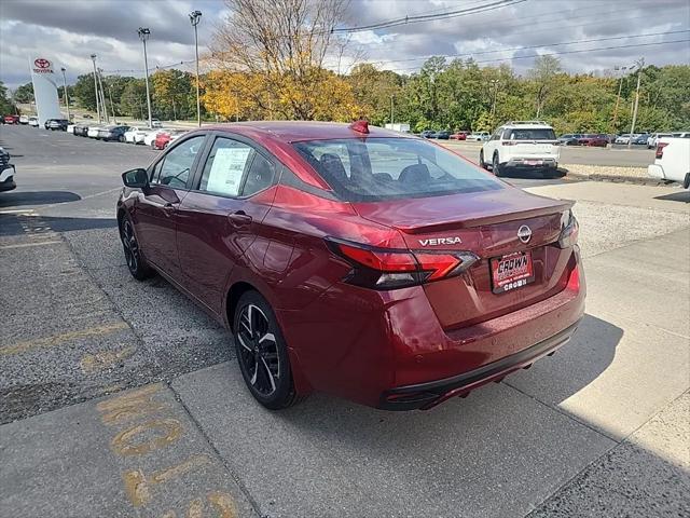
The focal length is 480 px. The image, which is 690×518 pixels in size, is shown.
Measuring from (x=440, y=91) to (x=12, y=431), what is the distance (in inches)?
3318

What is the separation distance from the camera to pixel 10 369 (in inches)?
122

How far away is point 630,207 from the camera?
389 inches

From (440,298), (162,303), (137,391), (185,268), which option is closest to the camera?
(440,298)

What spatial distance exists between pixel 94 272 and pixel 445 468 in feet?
14.3

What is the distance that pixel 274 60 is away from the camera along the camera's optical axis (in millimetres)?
21172

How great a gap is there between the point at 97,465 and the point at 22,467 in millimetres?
340

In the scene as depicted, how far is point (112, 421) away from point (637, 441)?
9.22 feet

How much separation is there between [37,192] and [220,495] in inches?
460

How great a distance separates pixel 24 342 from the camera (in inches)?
137

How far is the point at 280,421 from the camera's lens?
2.63 meters

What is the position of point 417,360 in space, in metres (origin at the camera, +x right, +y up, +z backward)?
(0.31, -0.43, -2.01)

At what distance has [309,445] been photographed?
2.45 metres

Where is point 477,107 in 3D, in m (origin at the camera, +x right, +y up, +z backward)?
(21.74, 24.94, -78.75)

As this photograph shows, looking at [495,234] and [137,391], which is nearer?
[495,234]

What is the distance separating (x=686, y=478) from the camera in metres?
2.28

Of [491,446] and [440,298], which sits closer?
[440,298]

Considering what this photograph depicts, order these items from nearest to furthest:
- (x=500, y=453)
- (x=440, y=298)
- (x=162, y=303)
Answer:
(x=440, y=298) → (x=500, y=453) → (x=162, y=303)

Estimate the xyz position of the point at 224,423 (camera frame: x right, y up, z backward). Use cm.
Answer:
(-65, -89, -260)

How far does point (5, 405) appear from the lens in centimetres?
271

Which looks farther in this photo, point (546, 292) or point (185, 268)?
point (185, 268)

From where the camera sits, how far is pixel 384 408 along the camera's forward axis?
6.95ft

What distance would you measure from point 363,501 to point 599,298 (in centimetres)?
359
